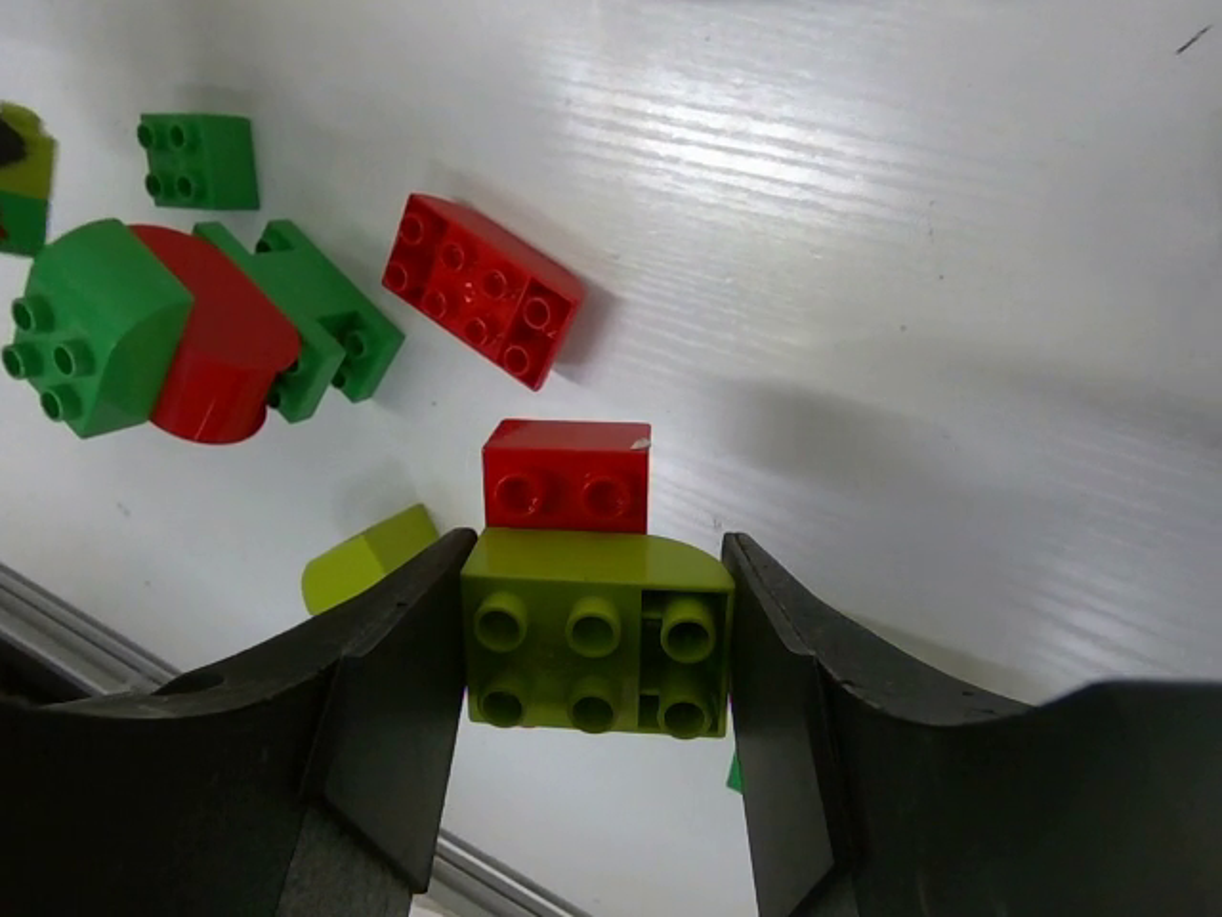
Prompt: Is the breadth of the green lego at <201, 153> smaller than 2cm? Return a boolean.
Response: False

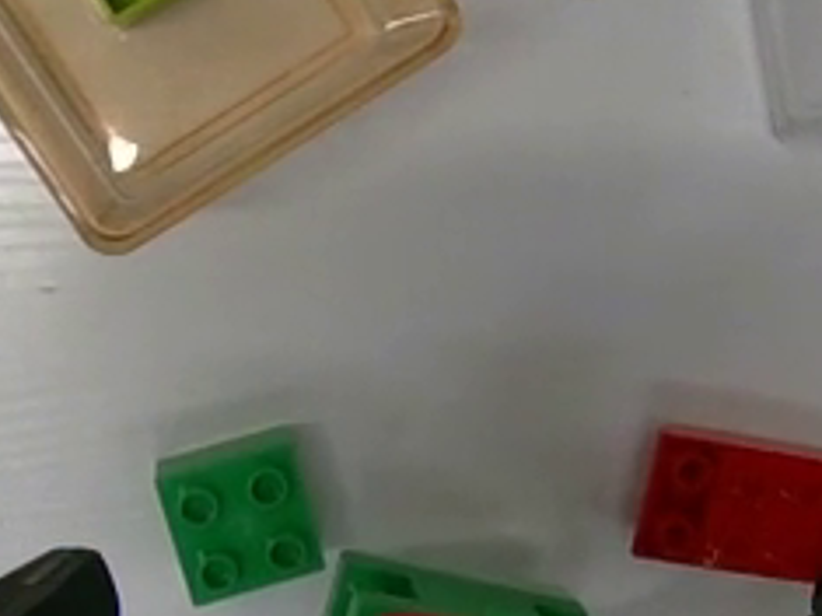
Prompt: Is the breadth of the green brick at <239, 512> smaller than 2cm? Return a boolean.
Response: False

